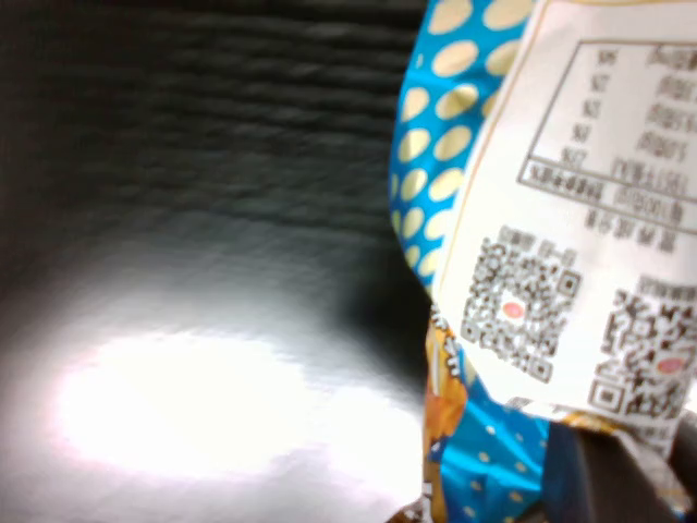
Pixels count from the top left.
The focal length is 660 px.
Operator: So how far away from us is the spot at (400, 72) in this picture, in centimeters?
Robot: 16.2 cm
Operator: So how far away from us is the spot at (187, 268) in this picture, in centimeters?
Robot: 19.3 cm
Operator: So how far away from us is the spot at (28, 191) in this picture, in centimeters?
Robot: 19.3 cm
Operator: So how far away from us is the spot at (117, 372) in this picture, in centimeters?
Robot: 21.1 cm
Operator: So how far away from us is the spot at (78, 477) in this picture, in centimeters?
Robot: 23.0 cm
Operator: So how far away from us is the spot at (35, 46) in this picture, in centimeters?
Robot: 17.7 cm
Operator: i need the depth for the spot at (173, 131)
Measure in centimeters.
Robot: 17.9 cm
